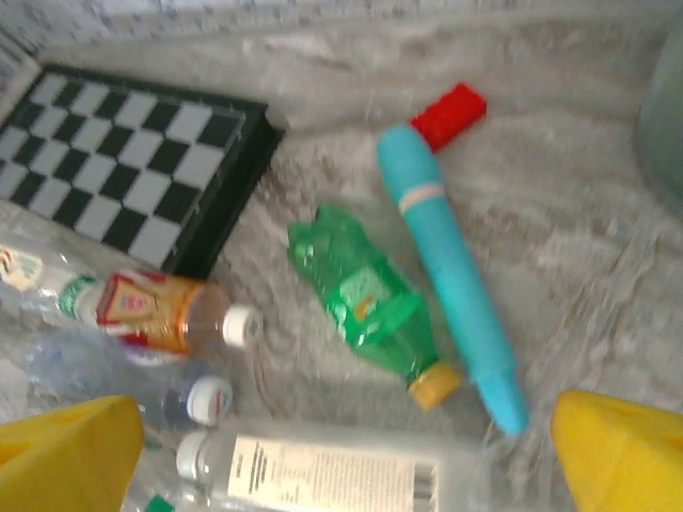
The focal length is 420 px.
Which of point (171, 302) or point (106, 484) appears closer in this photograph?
point (106, 484)

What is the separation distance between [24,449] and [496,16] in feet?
1.548

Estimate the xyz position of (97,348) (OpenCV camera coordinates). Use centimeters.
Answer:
(-19.5, 7.3, 32.9)

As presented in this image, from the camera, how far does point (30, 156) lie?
462 millimetres

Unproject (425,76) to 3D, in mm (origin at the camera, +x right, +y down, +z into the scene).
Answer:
(79, -173, 397)

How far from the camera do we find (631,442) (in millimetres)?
69

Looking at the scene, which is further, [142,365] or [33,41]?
[33,41]

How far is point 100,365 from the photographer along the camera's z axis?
1.039ft

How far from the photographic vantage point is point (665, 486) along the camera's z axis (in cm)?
6.3

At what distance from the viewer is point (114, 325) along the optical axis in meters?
0.326

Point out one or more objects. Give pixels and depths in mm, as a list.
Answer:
- white label [331,469]: 238 mm

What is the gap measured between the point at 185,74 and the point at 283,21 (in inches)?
5.29

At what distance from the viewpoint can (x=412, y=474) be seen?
0.225m

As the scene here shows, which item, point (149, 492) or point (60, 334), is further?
point (60, 334)

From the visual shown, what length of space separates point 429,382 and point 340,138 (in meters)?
0.245

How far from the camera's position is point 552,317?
287 millimetres

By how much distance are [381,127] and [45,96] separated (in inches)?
16.37

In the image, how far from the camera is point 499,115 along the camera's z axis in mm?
358
